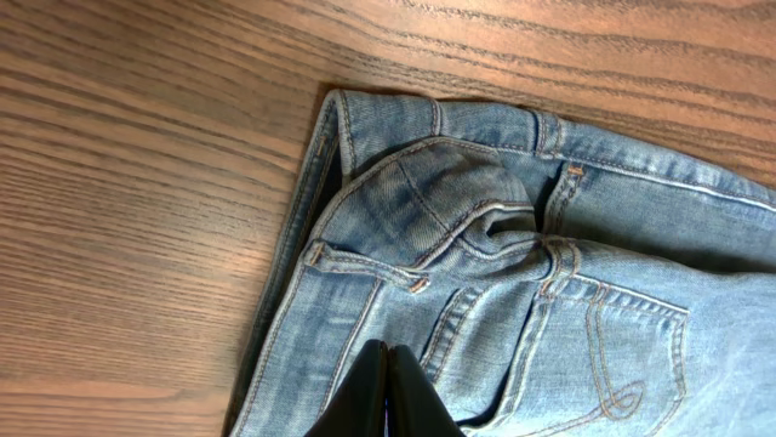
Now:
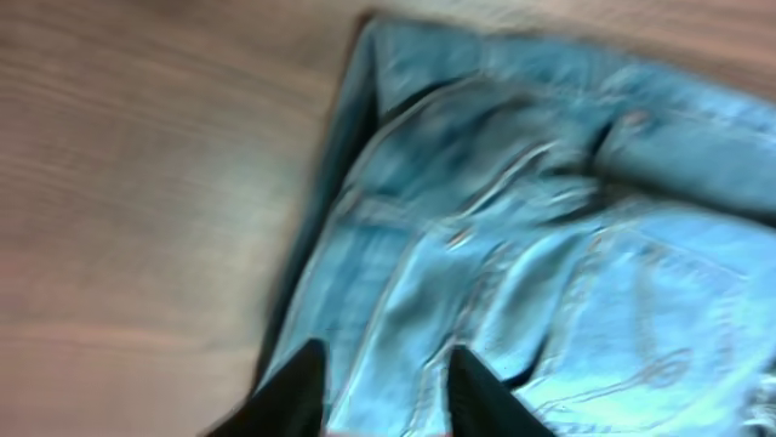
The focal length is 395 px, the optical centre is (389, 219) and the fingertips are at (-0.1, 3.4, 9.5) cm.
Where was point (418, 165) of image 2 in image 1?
[378, 221]
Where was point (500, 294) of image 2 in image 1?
[459, 336]
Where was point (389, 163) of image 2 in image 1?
[351, 218]
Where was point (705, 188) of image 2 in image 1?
[643, 231]
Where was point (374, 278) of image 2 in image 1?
[341, 324]
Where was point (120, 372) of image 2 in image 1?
[85, 423]
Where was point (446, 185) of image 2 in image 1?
[404, 238]
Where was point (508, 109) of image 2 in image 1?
[460, 169]
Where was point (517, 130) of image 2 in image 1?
[468, 188]
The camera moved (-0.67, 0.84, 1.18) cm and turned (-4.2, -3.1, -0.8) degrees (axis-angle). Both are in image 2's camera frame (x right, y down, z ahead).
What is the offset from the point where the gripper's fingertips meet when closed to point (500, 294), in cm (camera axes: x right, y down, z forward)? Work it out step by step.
Match in image 1: (459, 336)
Lens distortion: small
Corrected for the turn = (459, 336) rotated by (4.2, 3.1, 0.8) degrees = (478, 307)
Shift in x = 478 − 500 = -22 px
Pixels from centre = 478 − 389 = 89 px
Depth = (focal length × move right − pixels from centre × move ahead) / shift = (395 × (-0.67) − 89 × 1.18) / (-22) = (-264.65 − 105.02) / (-22) = -369.67 / (-22) = 16.8 cm
Right of the camera = (x − centre x) × depth / focal length = (500 − 389) × 16.8 / 395 = 4.7 cm
Down from the camera = (y − centre y) × depth / focal length = (294 − 219) × 16.8 / 395 = 3.2 cm
From the fingertips = (right, down, depth) − fingertips = (4.7, 3.2, 16.8) − (-0.1, 3.4, 9.5) = (4.8, -0.2, 7.3) cm
Between the fingers? no
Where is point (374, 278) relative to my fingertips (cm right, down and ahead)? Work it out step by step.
Match in image 1: (341, 324)
Lens distortion: small
Corrected for the turn = (341, 324) rotated by (4.2, 3.1, 0.8) degrees = (362, 293)
Shift in y = 293 − 278 = 15 px
Pixels from centre = 293 − 219 = 74 px
Depth = (focal length × move down − pixels from centre × move ahead) / shift = (395 × 0.84 − 74 × 1.18) / 15 = (331.8 − 87.32) / 15 = 244.48 / 15 = 16.3 cm
Right of the camera = (x − centre x) × depth / focal length = (374 − 389) × 16.3 / 395 = -0.6 cm
Down from the camera = (y − centre y) × depth / focal length = (278 − 219) × 16.3 / 395 = 2.4 cm
From the fingertips = (right, down, depth) − fingertips = (-0.6, 2.4, 16.3) − (-0.1, 3.4, 9.5) = (-0.5, -1.0, 6.8) cm
Between the fingers? no
